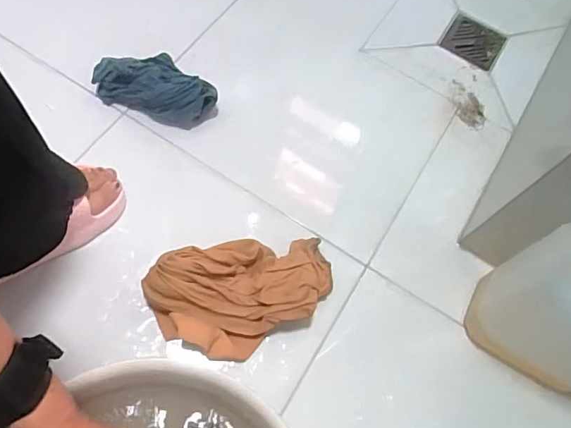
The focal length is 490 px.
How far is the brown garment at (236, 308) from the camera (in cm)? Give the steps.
Endpoints: (146, 303), (332, 278)
Actual size ~ 22.2 cm
Size in pixels = sqrt((332 - 146)**2 + (303 - 278)**2) = 188 px
Distance from the camera = focal length * actual size / size in pixels = 490 * 22.2 / 188 = 57.9 cm
